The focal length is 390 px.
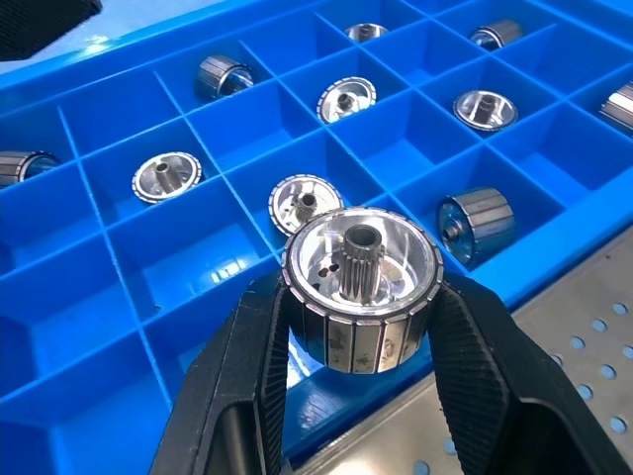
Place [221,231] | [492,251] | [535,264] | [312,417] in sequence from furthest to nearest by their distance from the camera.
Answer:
[221,231]
[492,251]
[535,264]
[312,417]

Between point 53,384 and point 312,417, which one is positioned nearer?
point 312,417

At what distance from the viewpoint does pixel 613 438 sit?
15.3 cm

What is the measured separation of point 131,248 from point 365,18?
0.23 meters

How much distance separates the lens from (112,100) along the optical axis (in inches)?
8.97

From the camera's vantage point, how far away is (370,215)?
9.9cm

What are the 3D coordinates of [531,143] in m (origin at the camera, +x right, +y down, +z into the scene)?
(0.122, -0.050, 0.210)

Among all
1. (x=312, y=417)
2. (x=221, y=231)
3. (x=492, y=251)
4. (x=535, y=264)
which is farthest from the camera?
(x=221, y=231)

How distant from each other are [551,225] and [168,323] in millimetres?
144

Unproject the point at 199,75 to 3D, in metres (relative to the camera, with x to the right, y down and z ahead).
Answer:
(-0.066, -0.099, 0.240)

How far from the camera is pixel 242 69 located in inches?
9.35

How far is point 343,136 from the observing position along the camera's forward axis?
0.21 meters

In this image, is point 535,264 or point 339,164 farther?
point 339,164

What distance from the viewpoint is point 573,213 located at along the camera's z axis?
0.458 ft

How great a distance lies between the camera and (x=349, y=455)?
151mm

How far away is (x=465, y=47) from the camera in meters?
0.23

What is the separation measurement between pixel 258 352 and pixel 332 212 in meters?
0.05

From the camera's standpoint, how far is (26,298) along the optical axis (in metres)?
0.17

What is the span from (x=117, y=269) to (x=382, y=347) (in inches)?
4.59

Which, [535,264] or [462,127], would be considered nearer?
[535,264]

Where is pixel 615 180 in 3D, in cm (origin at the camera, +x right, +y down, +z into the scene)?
(11.8, -2.1, 14.7)

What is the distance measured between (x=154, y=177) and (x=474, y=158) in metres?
0.16

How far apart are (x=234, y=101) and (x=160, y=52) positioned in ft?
0.18
